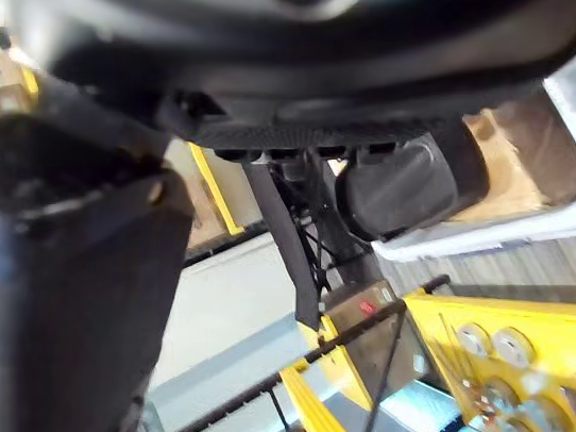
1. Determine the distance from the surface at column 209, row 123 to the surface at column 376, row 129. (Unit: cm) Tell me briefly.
About 3.5 centimetres.
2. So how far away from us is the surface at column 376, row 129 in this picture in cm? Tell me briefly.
6.9 centimetres or so.
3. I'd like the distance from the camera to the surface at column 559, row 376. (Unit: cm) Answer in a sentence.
I'd estimate 68.3 centimetres.
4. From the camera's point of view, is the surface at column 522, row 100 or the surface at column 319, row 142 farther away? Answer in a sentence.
The surface at column 522, row 100 is the more distant one.
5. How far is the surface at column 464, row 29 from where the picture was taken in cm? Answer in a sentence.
Its depth is about 4.6 centimetres.
